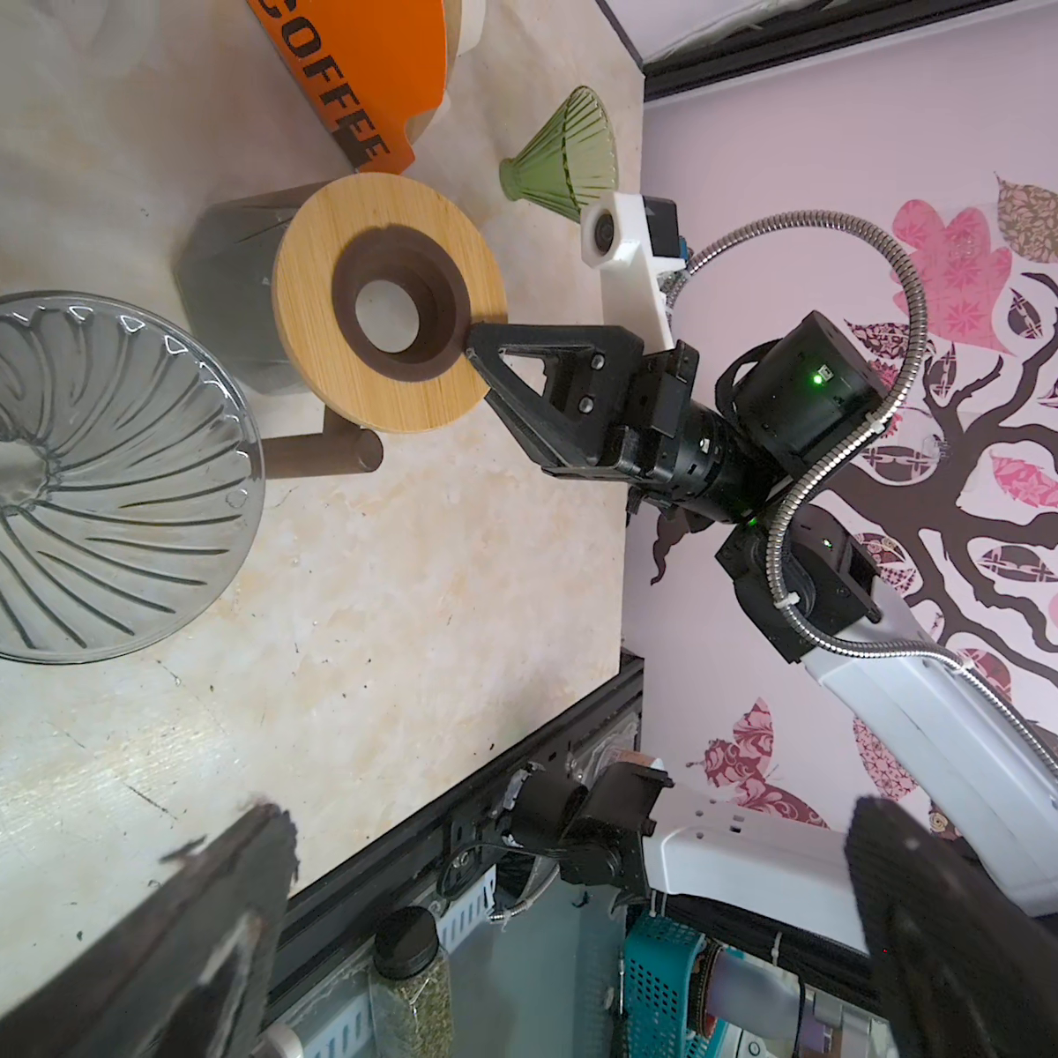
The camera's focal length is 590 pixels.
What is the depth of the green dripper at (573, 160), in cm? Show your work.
Actual size ≈ 8.4 cm
Endpoints: (532, 202), (610, 124)
Size in pixels = √((610 − 532)² + (202 − 124)²) = 110 px
Depth = focal length × actual size / size in pixels = 590 × 8.4 / 110 = 45.1 cm
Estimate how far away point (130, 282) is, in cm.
26.6
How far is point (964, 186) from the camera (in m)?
0.629
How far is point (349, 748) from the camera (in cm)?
39.2
